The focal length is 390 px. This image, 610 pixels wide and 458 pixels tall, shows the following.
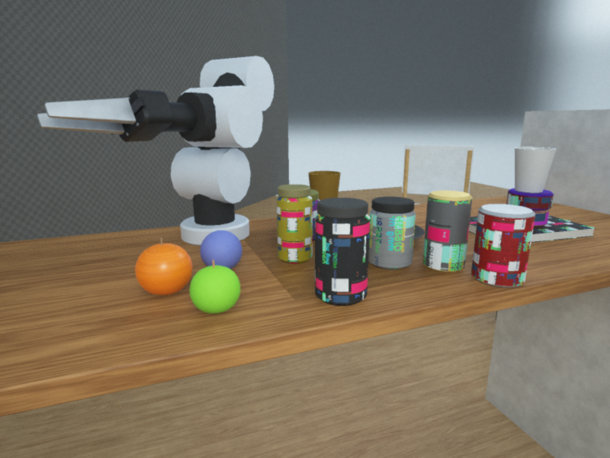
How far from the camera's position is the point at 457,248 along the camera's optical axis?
60.5 cm

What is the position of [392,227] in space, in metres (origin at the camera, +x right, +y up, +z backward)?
(0.136, 0.003, -0.607)

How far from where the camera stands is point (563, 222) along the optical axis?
2.773 ft

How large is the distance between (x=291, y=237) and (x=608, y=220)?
80.1 cm

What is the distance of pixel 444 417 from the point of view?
1368 mm

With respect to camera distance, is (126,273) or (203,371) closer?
(203,371)

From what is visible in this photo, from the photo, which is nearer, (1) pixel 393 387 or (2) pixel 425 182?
(1) pixel 393 387

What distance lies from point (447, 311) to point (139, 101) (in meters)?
0.512

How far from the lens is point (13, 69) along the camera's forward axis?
2.260 meters

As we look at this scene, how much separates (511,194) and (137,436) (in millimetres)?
1340

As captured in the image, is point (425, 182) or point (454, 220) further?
point (425, 182)

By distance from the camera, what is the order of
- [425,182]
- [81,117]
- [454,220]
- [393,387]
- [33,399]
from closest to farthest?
[33,399], [81,117], [454,220], [393,387], [425,182]

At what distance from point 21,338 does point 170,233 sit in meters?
0.420

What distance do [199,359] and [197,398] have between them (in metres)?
1.202

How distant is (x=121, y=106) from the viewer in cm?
54.6

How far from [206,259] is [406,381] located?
1242 millimetres

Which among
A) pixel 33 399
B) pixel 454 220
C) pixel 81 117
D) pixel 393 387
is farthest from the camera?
pixel 393 387

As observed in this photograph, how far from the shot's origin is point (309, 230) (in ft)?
2.154

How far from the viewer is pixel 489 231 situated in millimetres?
552

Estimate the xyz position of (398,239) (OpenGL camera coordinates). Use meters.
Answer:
(0.147, -0.016, -0.612)

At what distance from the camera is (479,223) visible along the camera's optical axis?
22.49 inches

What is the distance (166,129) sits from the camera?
61.5 cm

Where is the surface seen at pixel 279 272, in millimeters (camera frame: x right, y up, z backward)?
(-41, -69, -628)
